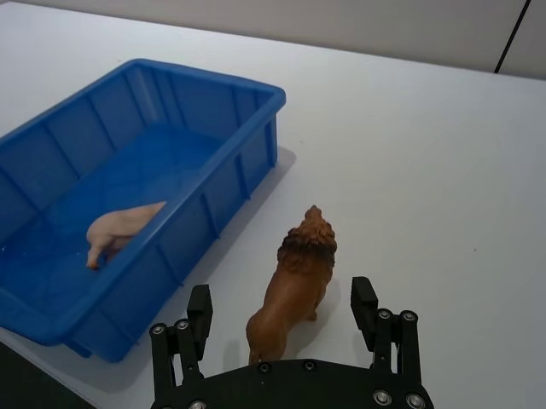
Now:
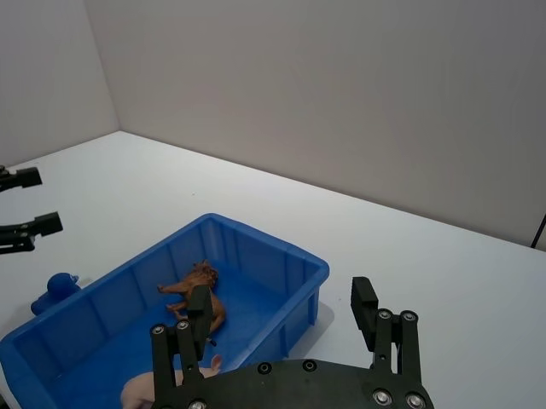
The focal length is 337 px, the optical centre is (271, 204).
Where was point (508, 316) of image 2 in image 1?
[473, 135]
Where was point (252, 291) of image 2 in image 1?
[201, 145]
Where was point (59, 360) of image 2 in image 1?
out of view
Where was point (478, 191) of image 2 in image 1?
[443, 13]
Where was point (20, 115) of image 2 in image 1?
out of view
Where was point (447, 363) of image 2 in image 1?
[415, 183]
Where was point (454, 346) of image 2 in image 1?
[421, 168]
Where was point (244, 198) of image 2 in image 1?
[181, 58]
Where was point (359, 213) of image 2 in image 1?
[314, 59]
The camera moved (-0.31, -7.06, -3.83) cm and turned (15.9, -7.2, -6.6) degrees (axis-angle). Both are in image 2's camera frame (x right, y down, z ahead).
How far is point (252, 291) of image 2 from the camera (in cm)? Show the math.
In image 1: (201, 145)
Lens distortion: small
Corrected for the turn = (201, 145) rotated by (-15.9, 7.2, 6.6) degrees = (247, 234)
Parallax in y = 234 − 291 = -57 px
Pixels from centre = 234 − 204 = 30 px
Depth = (focal length × move down − pixels from centre × move ahead) ÷ parallax = (337 × (-7.06) − 30 × (-3.83)) ÷ (-57) = (-2379.22 − (-114.9)) ÷ (-57) = -2264.32 ÷ (-57) = 39.7 cm
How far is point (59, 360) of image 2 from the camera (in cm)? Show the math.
In image 1: out of view, so can't triangulate
Depth ≈ 31.0 cm
